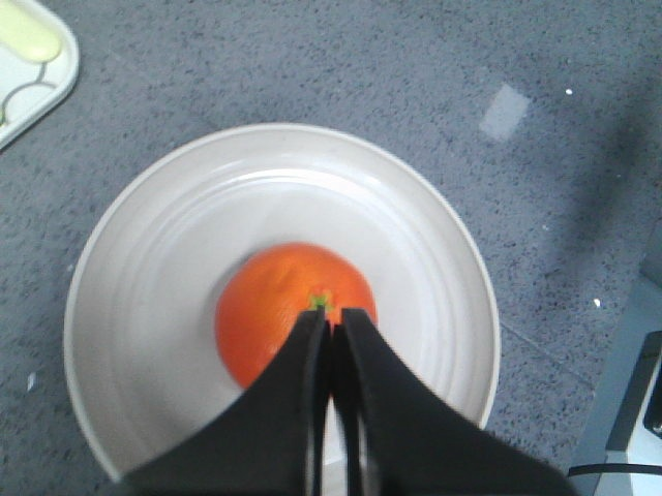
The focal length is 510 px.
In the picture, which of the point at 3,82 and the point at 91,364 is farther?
the point at 3,82

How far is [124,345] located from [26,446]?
5.4 centimetres

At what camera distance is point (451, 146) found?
0.319 meters

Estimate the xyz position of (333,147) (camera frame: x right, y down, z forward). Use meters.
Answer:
(0.001, -0.042, 0.275)

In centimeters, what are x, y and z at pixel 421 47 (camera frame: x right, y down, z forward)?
(6.0, -11.9, 33.9)

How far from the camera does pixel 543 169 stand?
1.079 feet

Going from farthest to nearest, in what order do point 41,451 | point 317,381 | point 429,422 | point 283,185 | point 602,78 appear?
1. point 602,78
2. point 283,185
3. point 41,451
4. point 317,381
5. point 429,422

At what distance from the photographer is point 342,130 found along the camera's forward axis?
30.5 cm

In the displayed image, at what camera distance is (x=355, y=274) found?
0.225 meters

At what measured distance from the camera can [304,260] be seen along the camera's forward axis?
215 mm

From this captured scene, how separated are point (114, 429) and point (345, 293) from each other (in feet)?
0.388

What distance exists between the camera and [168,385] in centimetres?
23.5

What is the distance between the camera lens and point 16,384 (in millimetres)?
221

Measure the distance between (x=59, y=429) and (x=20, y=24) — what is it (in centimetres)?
20.3

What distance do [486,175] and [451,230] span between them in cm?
6.5

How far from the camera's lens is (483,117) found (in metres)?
0.332

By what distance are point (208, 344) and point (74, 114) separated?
0.140 m

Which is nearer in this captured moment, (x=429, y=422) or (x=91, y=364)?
(x=429, y=422)

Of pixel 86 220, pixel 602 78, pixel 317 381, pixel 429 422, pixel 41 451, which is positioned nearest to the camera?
pixel 429 422

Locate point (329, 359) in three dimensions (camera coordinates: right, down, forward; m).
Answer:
(-0.001, 0.031, 0.116)

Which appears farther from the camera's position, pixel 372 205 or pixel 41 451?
pixel 372 205

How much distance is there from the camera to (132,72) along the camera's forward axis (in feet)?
0.930

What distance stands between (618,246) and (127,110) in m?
0.304
